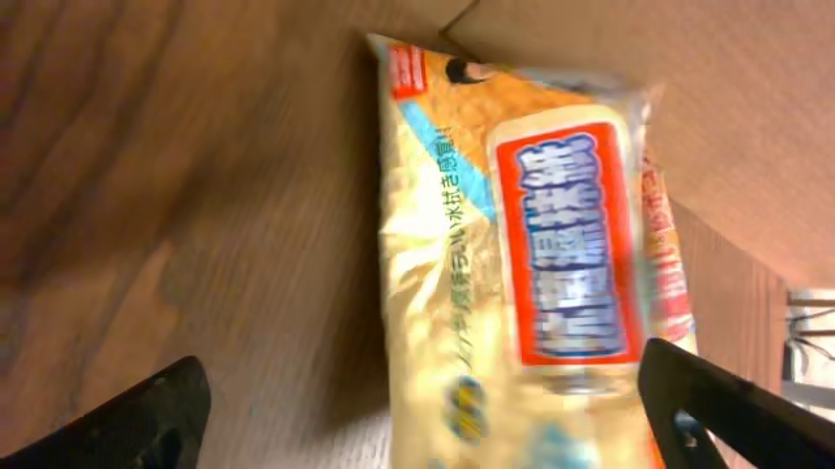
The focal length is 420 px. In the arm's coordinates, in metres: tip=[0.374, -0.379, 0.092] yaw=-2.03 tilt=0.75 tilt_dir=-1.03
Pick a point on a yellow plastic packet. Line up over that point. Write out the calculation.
Yellow plastic packet: pixel (548, 262)
Spot straight below the gripper: (311, 351)
Error right in the image ≈ 0.065 m
Error up in the image ≈ 0.034 m
Image right, in the arm's axes = (cos(yaw), sin(yaw)) = (cos(-2.03), sin(-2.03)) = (-0.443, -0.896)
Image up, in the arm's axes = (-sin(yaw), cos(yaw)) = (0.896, -0.443)
Move = error right × image right + error up × image up = 0.065 × (-0.443, -0.896) + 0.034 × (0.896, -0.443) = (0.002, -0.073) m
New position = tip + move = (0.374, -0.379) + (0.002, -0.073) = (0.376, -0.452) m
Distance to move = √(0.002² + (-0.073)²) = 0.073 m
Lined up before moving (within 0.02 m)? 0.073 ≥ 0.02, so no
